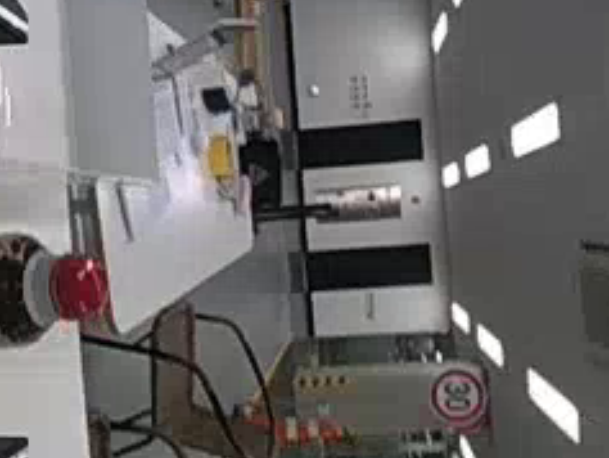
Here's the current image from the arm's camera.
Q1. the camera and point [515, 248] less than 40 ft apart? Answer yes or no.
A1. Yes.

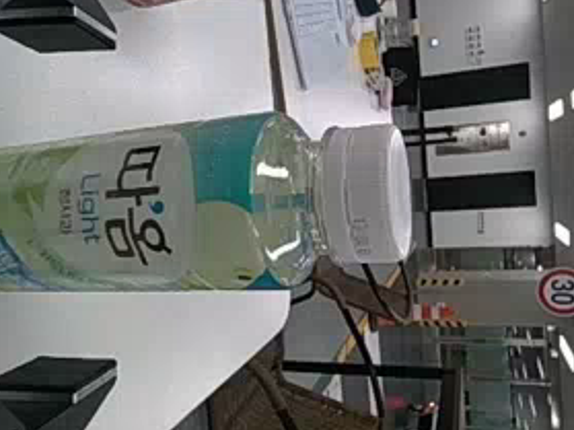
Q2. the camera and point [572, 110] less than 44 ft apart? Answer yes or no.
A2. Yes.

